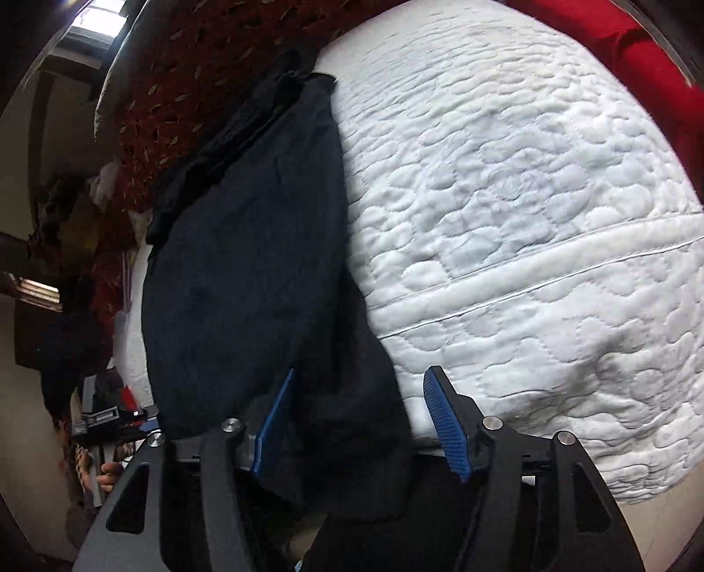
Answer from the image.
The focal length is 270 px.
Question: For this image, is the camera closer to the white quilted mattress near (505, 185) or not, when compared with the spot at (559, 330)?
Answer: No.

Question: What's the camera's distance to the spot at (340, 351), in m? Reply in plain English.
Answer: Roughly 0.136 metres.

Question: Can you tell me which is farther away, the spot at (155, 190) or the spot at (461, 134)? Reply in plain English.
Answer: Probably the spot at (155, 190).

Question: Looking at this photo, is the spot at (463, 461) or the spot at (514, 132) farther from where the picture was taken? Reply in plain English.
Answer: The more distant is the spot at (514, 132).

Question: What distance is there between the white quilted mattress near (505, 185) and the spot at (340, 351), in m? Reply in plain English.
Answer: roughly 0.121 metres

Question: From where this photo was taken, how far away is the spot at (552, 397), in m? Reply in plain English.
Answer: That's 0.088 metres.

